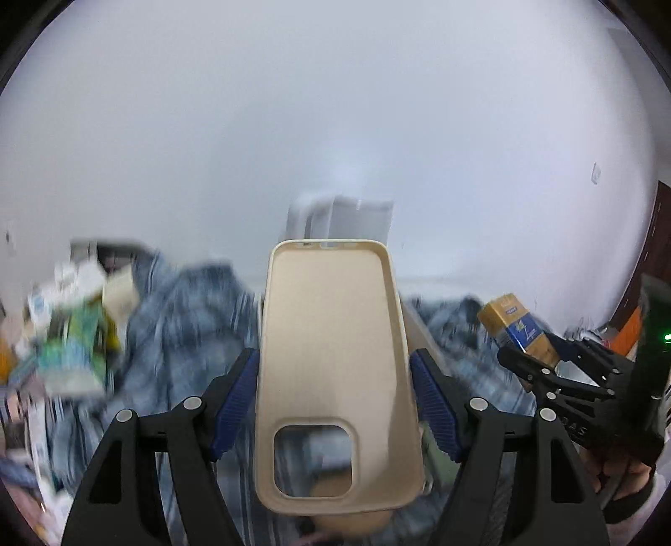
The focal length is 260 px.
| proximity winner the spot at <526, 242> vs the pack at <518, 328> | the pack at <518, 328> |
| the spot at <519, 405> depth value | 28.9 cm |
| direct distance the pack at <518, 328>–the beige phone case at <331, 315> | 16.1 cm |
